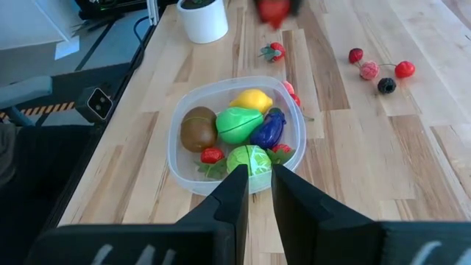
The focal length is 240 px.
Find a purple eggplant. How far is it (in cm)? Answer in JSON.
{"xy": [266, 135], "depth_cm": 28.3}
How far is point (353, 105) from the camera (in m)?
0.35
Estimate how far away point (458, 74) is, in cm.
34.9
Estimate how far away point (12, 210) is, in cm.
37.6
